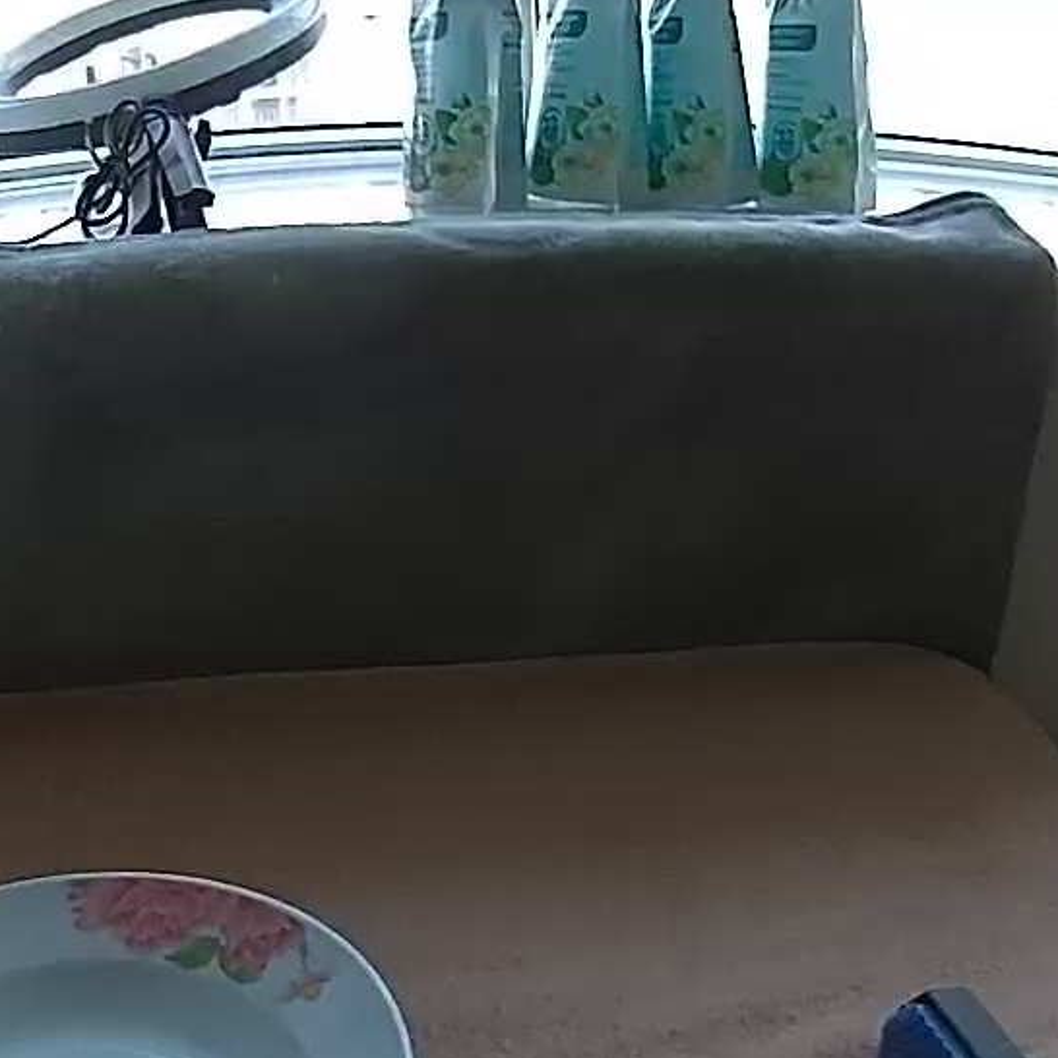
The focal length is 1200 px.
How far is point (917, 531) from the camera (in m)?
0.46
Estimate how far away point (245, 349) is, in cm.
42.2
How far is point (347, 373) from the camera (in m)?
0.43
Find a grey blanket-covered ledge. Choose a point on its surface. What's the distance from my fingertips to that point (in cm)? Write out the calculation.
Where the fingertips would meet: pixel (382, 984), depth ≈ 12.9 cm
Grey blanket-covered ledge: pixel (171, 436), depth ≈ 43.2 cm
Ahead = object depth - fingertip depth = 43.2 - 12.9 = 30.3 cm
Right of the fingertips ≈ -7.5 cm
Down from the fingertips ≈ -11.7 cm
Total distance = √(ahead² + right² + down²) = √(30.3² + (-7.5)² + (-11.7)²) = 33.3 cm
